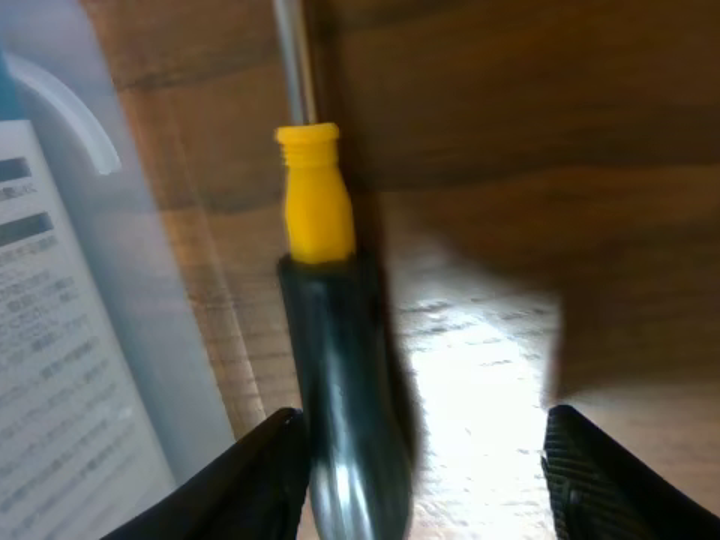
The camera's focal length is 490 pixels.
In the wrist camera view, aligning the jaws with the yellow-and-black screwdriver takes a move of 2cm left and 3cm up.
